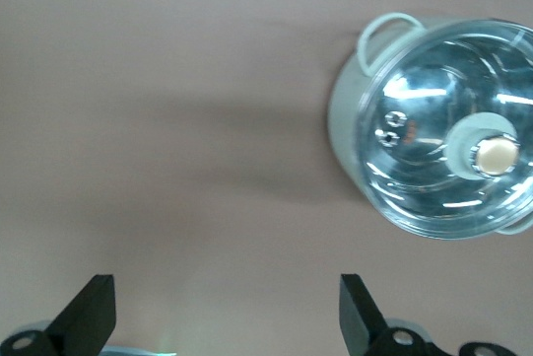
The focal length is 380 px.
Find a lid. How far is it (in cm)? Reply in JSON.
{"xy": [460, 128], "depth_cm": 36.6}
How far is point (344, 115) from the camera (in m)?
0.43
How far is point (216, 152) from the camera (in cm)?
53.7
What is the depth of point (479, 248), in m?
0.59
